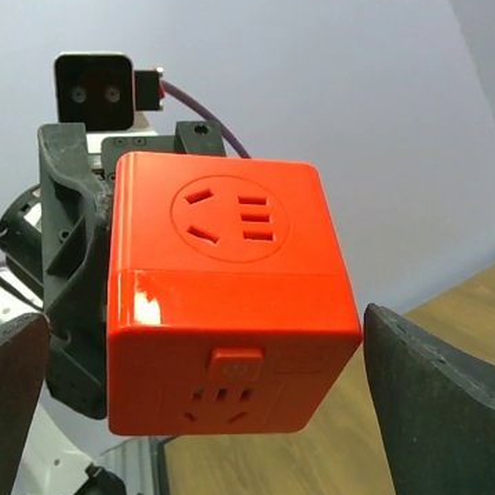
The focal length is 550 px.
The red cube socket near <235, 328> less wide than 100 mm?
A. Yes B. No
A
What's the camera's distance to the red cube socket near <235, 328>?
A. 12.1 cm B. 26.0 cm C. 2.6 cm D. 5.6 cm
A
